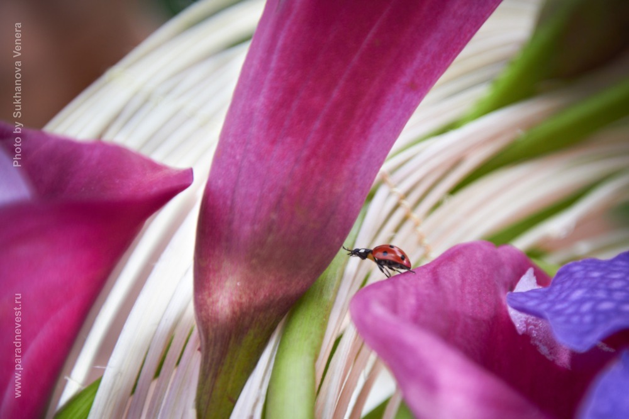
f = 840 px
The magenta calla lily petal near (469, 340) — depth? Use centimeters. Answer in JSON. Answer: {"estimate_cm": 9.2}
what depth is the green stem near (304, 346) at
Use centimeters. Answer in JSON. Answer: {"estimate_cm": 10.9}
